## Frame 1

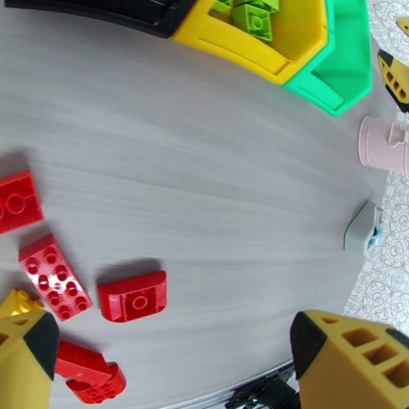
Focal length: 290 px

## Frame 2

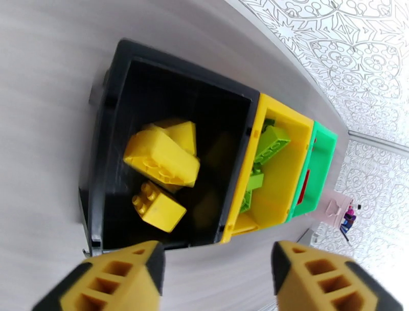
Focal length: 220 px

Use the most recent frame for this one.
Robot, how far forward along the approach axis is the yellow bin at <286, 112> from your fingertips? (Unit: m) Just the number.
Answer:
0.136
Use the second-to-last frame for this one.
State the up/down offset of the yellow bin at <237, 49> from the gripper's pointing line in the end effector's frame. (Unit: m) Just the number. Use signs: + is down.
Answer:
-0.098
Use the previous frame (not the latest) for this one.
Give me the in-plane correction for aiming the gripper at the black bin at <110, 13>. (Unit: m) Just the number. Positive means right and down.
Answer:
[-0.037, -0.121]
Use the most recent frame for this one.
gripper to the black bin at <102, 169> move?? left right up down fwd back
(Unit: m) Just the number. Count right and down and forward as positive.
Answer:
[-0.061, -0.027, 0.032]
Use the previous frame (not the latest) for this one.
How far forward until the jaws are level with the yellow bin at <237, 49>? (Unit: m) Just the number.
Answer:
0.166
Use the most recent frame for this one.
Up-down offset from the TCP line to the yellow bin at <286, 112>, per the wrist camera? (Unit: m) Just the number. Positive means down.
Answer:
-0.025
